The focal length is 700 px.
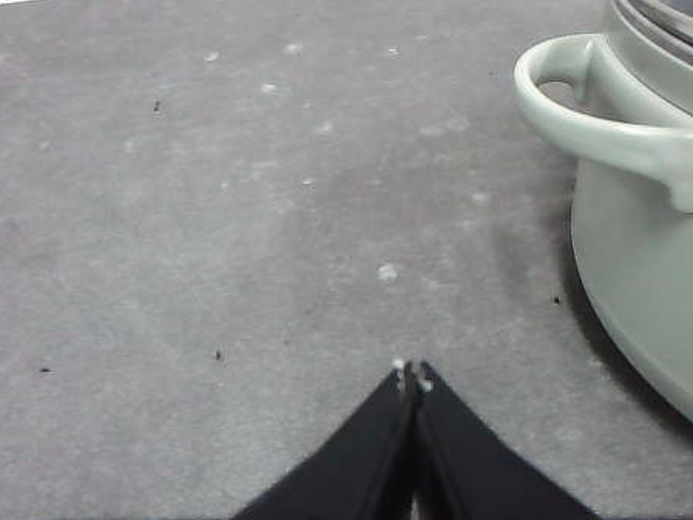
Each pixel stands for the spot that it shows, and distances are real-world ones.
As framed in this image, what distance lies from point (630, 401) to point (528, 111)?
0.126 meters

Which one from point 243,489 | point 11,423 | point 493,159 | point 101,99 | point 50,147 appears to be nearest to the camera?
point 243,489

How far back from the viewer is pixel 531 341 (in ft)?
0.931

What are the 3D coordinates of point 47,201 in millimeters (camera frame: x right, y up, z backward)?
(-168, 33, -415)

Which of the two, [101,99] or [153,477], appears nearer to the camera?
[153,477]

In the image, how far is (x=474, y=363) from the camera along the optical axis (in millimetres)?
279

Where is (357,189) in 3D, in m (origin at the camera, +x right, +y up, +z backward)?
(0.006, 0.039, -0.389)

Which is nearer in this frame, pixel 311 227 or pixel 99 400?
pixel 99 400

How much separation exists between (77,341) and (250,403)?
0.299 ft

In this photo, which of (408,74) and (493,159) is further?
(408,74)

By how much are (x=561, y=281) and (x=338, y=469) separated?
0.240 m

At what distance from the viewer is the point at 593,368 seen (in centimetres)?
26.9

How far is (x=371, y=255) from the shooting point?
34.2 centimetres

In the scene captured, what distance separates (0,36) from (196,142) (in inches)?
12.14

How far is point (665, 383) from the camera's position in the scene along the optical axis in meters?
0.219

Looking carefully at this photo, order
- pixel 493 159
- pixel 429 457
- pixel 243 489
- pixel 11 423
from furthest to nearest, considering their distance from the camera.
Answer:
pixel 493 159
pixel 11 423
pixel 243 489
pixel 429 457

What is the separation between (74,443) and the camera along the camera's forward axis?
275 millimetres

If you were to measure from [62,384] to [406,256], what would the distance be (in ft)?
0.516

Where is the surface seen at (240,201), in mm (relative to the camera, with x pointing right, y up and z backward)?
(-58, 32, -392)

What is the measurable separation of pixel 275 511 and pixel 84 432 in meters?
0.220

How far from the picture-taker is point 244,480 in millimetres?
252

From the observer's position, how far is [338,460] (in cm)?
9.4

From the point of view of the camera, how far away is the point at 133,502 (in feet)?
0.827
